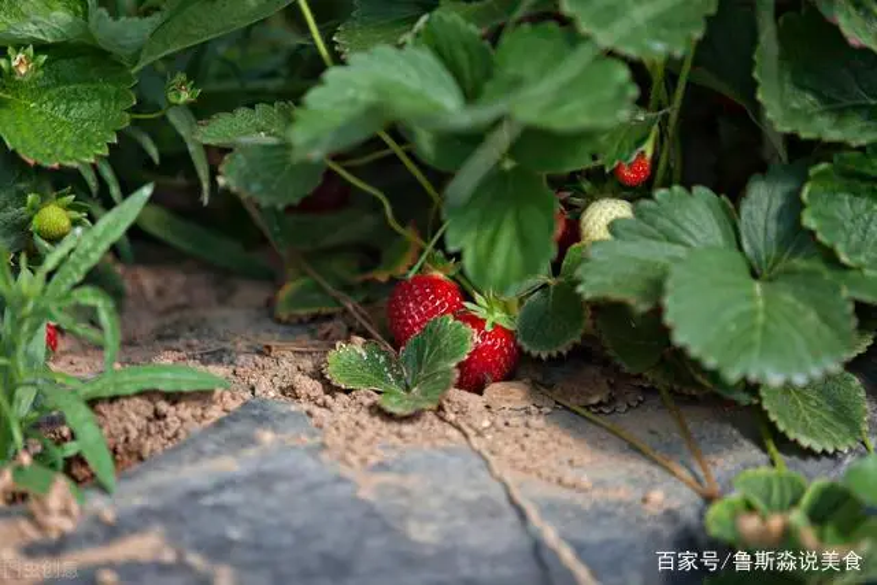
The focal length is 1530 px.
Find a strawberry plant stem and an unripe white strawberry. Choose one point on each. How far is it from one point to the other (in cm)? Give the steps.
Strawberry plant stem: at (636, 445), depth ≈ 67.9 cm
Unripe white strawberry: at (603, 218), depth ≈ 73.0 cm
Offset across the image ≈ 10.4 cm
Depth offset = 73.0 − 67.9 = 5.1 cm
Total distance = √(offset across the image² + depth offset²) = √(10.4² + 5.1²) = 11.6 cm
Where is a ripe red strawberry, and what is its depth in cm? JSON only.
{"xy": [487, 355], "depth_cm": 72.7}
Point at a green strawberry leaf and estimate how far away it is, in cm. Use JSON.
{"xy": [757, 319], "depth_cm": 62.7}
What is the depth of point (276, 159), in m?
0.692
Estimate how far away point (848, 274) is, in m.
0.665
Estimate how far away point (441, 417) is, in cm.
69.1
